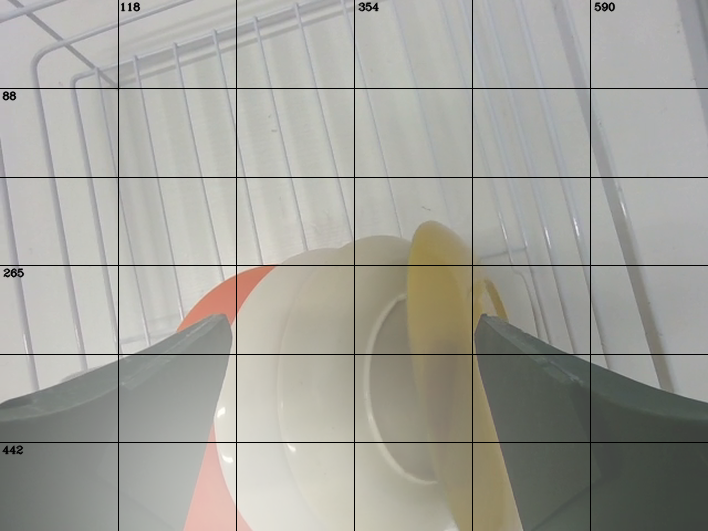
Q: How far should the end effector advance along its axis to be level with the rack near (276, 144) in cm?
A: The axial distance from the jaws to the rack near (276, 144) is 18.3 cm.
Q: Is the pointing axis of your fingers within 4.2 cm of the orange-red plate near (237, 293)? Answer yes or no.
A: no
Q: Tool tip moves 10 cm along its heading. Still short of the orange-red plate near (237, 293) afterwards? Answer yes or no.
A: no
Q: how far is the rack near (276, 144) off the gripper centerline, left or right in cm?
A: Compared with the fingertips, the rack near (276, 144) sits off to the side by 5.3 cm to the left.
